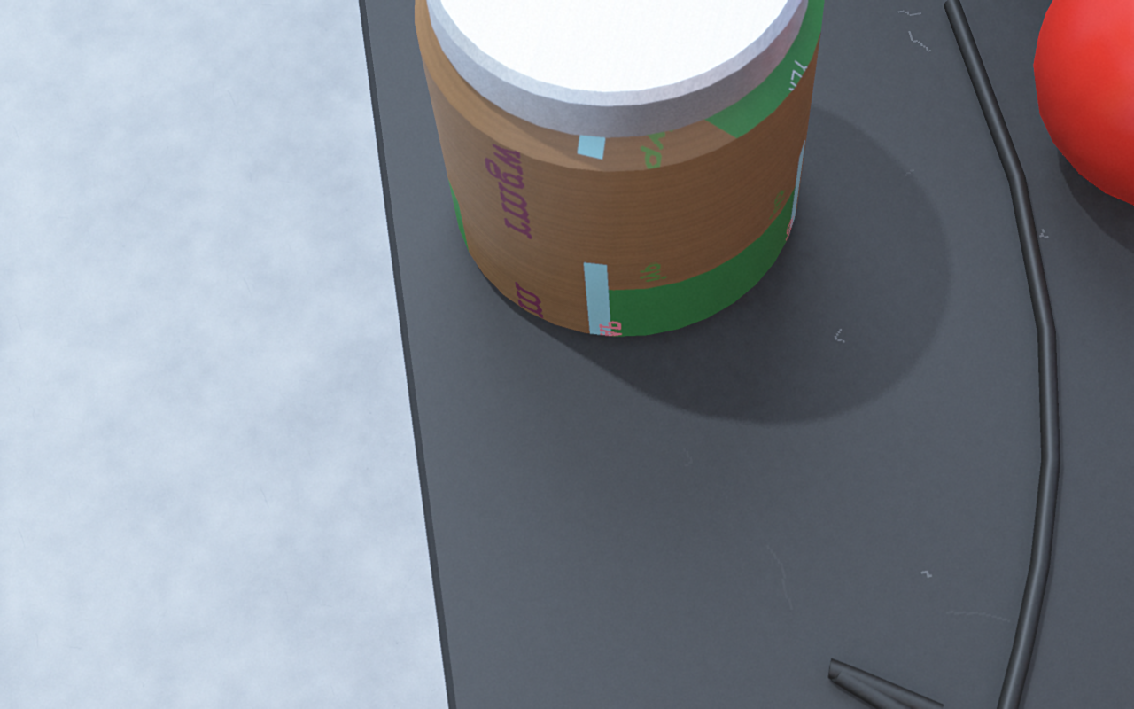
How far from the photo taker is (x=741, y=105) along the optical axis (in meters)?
0.337

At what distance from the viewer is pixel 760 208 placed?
1.226 ft

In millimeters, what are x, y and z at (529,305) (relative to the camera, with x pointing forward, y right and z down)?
(403, -9, -12)

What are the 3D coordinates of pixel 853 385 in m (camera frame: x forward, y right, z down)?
(0.401, 0.068, 0.007)

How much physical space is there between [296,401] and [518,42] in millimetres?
983

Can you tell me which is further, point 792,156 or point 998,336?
point 998,336

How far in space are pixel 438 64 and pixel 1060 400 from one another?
0.167m

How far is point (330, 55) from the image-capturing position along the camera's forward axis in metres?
1.426

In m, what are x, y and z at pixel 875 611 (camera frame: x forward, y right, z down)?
(0.376, 0.069, 0.058)

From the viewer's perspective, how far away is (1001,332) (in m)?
0.405

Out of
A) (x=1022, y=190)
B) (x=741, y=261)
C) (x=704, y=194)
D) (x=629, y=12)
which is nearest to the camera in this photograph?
(x=629, y=12)

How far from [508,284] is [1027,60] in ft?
0.498

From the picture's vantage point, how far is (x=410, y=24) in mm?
454

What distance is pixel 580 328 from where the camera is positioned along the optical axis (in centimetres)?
40.2

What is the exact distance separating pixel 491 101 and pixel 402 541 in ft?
3.017

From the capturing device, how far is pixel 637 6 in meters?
0.329

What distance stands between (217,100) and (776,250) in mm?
1080

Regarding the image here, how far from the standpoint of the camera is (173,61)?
1432 millimetres

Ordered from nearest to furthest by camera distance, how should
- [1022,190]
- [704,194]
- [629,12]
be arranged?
[629,12]
[704,194]
[1022,190]

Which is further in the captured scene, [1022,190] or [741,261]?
[1022,190]

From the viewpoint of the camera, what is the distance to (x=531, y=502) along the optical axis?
392mm
